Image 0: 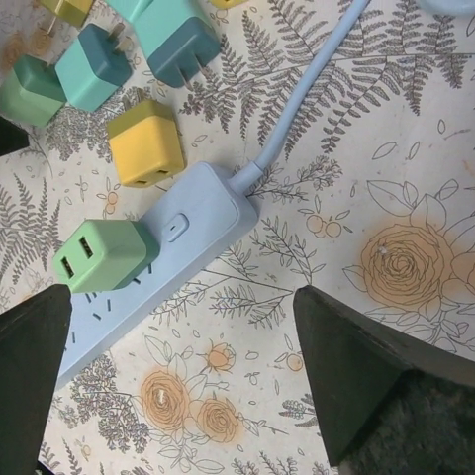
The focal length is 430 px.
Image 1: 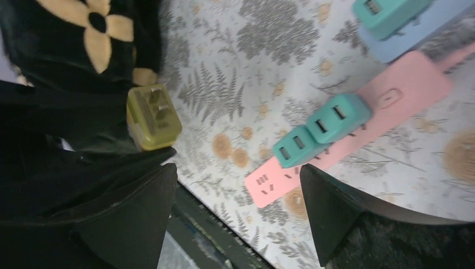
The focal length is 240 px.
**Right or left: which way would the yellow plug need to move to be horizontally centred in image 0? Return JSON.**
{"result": "right"}

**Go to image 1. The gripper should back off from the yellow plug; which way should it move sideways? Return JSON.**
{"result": "right"}

